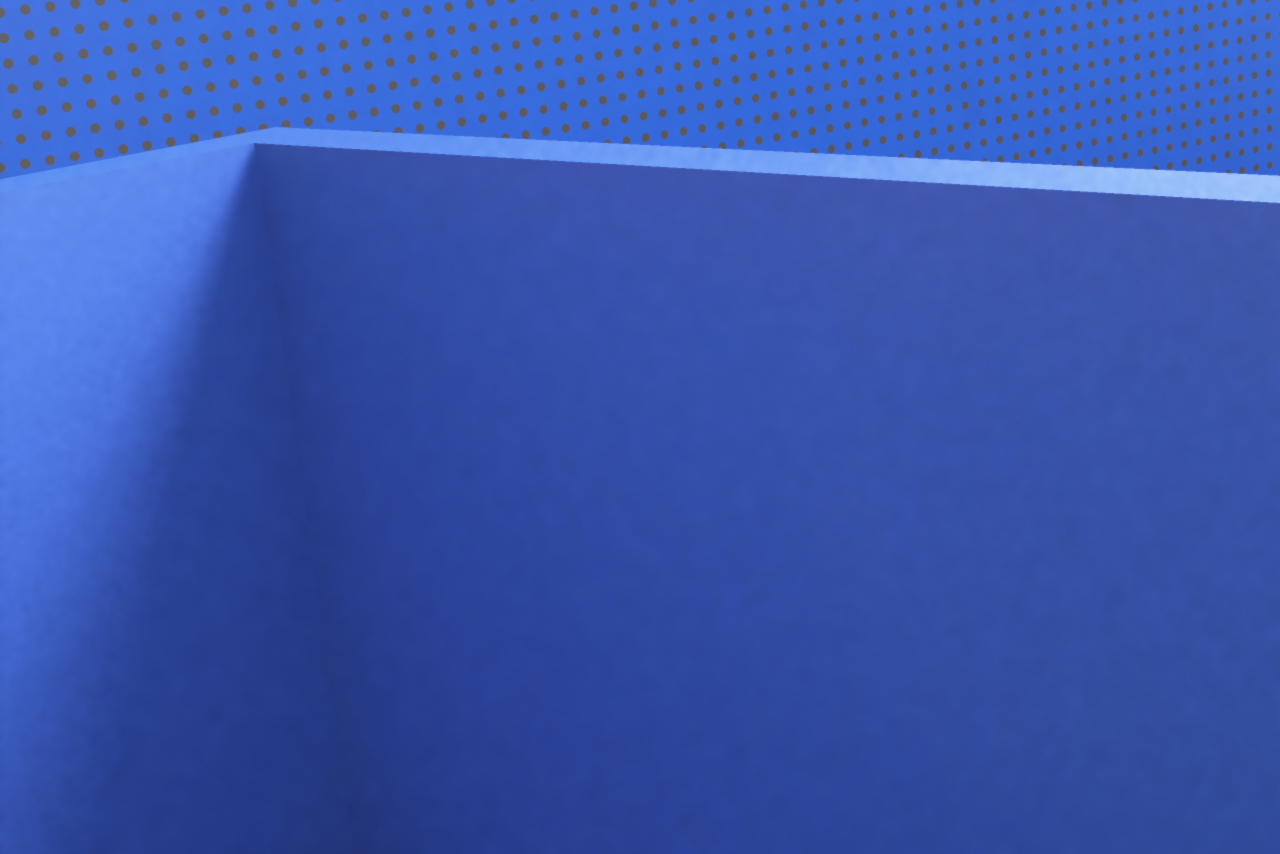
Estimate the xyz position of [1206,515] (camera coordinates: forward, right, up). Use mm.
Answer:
(191, 50, -8)

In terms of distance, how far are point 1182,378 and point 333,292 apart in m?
0.127

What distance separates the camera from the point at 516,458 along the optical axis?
260mm

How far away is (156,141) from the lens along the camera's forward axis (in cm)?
349.9

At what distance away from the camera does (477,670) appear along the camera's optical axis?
0.277m

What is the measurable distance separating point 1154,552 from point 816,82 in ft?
12.904

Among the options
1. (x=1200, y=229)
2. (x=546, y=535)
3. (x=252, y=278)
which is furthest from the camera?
(x=252, y=278)

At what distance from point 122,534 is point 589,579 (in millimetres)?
65

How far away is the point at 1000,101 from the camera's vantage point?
14.008ft

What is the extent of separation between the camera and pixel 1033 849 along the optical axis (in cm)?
21.6

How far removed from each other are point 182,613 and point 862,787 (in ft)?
0.333

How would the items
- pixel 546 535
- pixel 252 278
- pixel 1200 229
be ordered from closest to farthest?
1. pixel 1200 229
2. pixel 546 535
3. pixel 252 278

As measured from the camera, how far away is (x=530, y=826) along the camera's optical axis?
278 mm

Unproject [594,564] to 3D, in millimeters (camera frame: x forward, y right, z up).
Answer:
(255, -5, -16)

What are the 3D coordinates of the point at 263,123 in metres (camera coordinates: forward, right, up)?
(3.577, -0.628, 0.506)

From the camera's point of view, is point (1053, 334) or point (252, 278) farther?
point (252, 278)

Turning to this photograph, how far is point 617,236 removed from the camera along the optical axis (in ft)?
0.779

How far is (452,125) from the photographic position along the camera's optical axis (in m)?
3.735

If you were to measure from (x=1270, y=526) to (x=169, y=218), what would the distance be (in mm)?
151

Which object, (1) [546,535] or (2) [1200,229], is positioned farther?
(1) [546,535]

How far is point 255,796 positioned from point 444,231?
0.293 feet

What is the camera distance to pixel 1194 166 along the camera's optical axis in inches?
178.59
